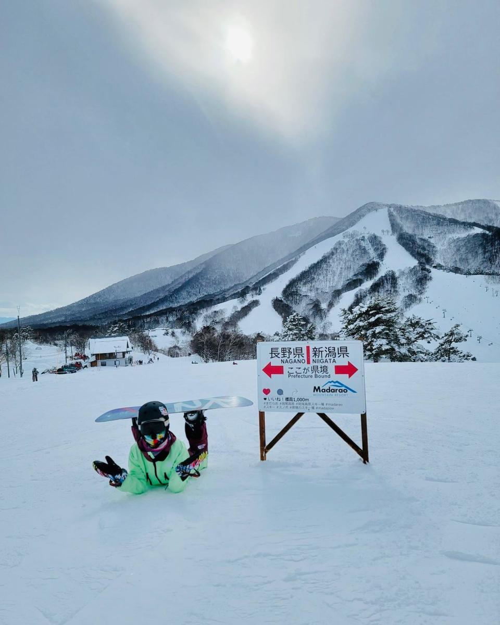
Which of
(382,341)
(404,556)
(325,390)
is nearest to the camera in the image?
(404,556)

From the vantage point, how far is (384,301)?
3073 cm

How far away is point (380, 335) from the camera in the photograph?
29.3m

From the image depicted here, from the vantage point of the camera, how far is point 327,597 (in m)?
2.27

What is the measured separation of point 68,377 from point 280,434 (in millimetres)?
15976

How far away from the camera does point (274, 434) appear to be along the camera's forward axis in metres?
6.23

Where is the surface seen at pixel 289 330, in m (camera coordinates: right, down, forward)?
(5.72, 2.65, 46.22)

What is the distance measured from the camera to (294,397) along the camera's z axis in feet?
15.6

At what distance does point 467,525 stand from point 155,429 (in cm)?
332

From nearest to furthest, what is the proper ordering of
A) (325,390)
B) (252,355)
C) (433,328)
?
1. (325,390)
2. (433,328)
3. (252,355)

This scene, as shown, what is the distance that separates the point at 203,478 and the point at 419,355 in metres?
33.2

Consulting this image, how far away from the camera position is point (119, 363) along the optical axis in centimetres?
5666

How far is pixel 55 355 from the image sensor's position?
76.8 m

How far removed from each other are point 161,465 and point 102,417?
1.74 metres

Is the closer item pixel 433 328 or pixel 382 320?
pixel 382 320

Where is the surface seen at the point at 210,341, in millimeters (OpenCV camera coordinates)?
(-6726, 4968, 54375)

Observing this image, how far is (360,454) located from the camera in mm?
4656

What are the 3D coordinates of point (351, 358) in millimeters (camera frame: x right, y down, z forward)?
(1430, 651, 4547)

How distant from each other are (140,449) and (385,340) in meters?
28.5

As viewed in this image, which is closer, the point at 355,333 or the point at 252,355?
the point at 355,333

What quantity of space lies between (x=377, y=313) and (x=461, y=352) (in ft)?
67.5

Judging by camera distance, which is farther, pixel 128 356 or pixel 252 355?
pixel 252 355

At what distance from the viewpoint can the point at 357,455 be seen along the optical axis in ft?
16.1
